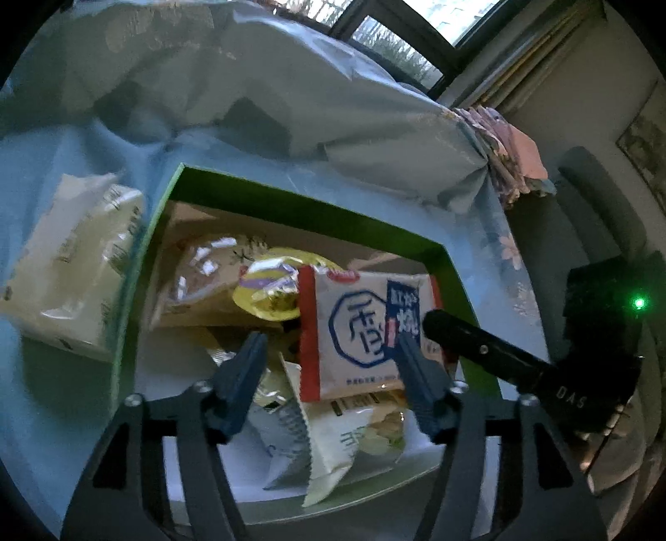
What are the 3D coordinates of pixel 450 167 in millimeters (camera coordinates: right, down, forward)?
(282, -256, 534)

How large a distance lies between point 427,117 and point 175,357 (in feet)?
1.892

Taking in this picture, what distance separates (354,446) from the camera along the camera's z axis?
102mm

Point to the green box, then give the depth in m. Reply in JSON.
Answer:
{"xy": [291, 200], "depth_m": 0.186}

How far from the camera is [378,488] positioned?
93 mm

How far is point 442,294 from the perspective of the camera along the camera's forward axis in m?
0.257

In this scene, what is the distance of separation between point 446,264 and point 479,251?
1.230 feet

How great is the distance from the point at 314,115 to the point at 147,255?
0.350 meters

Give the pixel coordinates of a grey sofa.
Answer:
(604, 200)

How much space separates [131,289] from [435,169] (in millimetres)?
586

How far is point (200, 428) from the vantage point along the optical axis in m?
0.053

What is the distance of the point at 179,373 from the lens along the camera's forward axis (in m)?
0.130

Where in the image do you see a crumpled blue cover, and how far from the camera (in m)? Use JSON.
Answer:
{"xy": [250, 83], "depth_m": 0.280}

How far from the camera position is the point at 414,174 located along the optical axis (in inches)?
19.31

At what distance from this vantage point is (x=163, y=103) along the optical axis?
0.757 ft

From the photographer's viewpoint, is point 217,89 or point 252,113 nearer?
point 217,89

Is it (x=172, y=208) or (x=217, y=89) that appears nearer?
(x=172, y=208)

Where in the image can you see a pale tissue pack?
(75, 266)

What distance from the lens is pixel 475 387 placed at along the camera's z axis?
0.196 meters

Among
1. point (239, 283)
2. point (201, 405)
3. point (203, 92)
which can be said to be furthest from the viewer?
point (203, 92)

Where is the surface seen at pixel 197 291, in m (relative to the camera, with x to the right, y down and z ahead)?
(-0.081, 0.011, 0.136)
